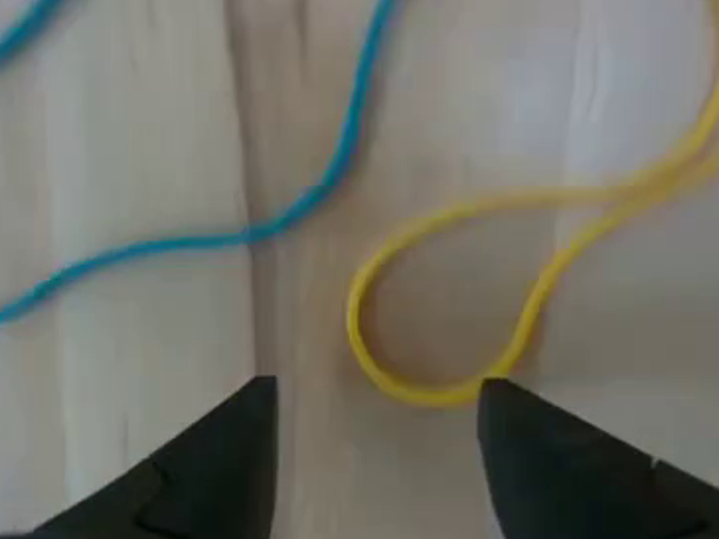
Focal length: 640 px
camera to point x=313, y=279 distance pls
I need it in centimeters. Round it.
11 cm

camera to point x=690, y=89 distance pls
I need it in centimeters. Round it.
11 cm

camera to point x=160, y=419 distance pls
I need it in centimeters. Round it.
12 cm

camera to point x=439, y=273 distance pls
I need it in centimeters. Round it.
11 cm

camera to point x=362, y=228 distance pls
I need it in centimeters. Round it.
11 cm

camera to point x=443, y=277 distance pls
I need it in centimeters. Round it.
11 cm

